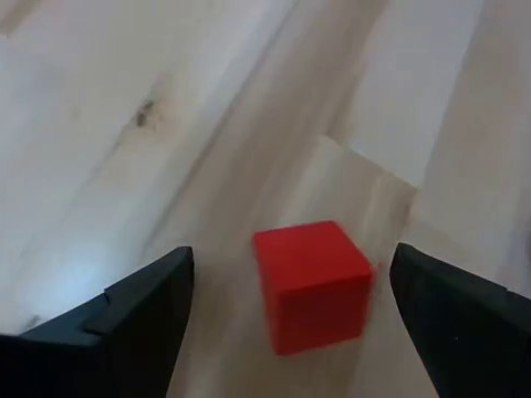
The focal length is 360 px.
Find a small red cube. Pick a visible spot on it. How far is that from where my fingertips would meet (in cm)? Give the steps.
Where the fingertips would meet: pixel (291, 265), depth: about 11.0 cm
Small red cube: pixel (312, 284), depth: about 9.4 cm
Ahead = object depth - fingertip depth = 9.4 - 11.0 = -1.6 cm
Right of the fingertips: about 0.4 cm
Down from the fingertips: about 0.2 cm
Distance = sqrt(ahead^2 + right^2 + down^2) = sqrt((-1.6)^2 + 0.4^2 + 0.2^2) = 1.7 cm
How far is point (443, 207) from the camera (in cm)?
13.8
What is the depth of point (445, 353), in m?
0.081
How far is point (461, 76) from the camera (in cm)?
15.9
